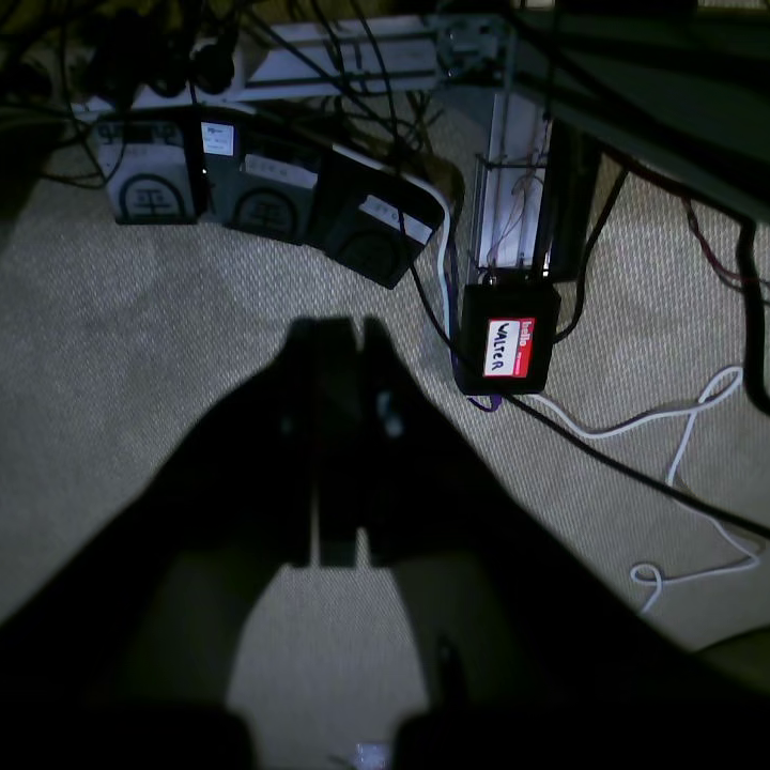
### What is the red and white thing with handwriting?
It is a name tag sticker.

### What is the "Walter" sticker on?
A small black box

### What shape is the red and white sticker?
Rectangular

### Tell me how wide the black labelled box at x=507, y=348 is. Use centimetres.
9.9 centimetres

